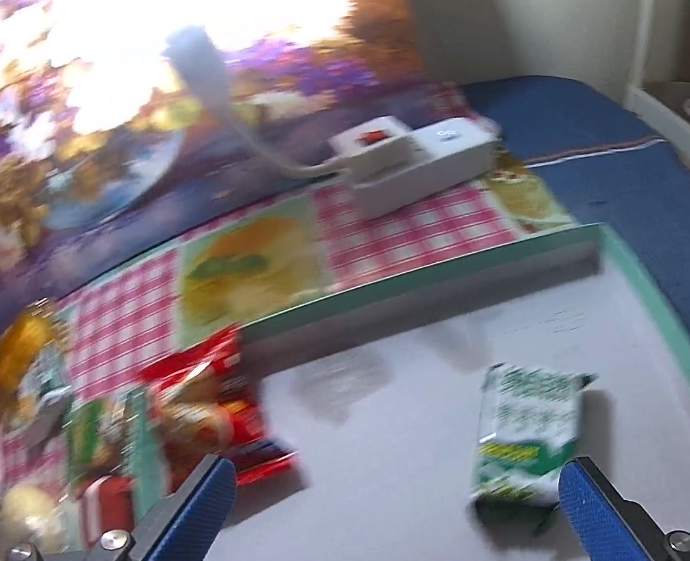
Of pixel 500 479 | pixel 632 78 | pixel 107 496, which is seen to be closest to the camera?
pixel 500 479

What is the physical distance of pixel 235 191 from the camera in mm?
319

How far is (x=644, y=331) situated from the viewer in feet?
0.565

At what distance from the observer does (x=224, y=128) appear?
0.288 metres

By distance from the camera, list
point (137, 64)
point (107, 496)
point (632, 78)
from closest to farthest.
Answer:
point (107, 496) → point (137, 64) → point (632, 78)

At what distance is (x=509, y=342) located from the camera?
0.194m

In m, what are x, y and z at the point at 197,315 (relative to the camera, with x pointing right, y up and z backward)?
(-0.107, -0.022, -0.265)

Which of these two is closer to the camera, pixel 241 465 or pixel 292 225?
pixel 241 465

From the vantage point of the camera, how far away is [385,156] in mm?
254

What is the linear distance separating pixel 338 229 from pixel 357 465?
167mm

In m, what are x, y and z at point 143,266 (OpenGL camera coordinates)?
(-0.183, 0.018, -0.320)

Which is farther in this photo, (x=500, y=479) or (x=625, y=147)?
(x=625, y=147)

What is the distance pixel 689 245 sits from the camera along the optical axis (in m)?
0.204

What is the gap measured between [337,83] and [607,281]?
242 millimetres

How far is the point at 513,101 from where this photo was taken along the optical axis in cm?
35.7

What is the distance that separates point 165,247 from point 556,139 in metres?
0.365

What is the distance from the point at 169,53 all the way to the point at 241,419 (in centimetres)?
20.2

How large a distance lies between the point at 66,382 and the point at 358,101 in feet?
1.065

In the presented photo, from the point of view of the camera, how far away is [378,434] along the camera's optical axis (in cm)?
18.0

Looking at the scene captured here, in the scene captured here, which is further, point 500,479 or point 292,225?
point 292,225

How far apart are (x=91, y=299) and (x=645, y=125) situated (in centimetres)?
58.6

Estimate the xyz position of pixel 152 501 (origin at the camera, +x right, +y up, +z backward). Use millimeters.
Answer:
(-107, -110, -164)

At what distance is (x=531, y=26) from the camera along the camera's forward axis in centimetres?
34.8
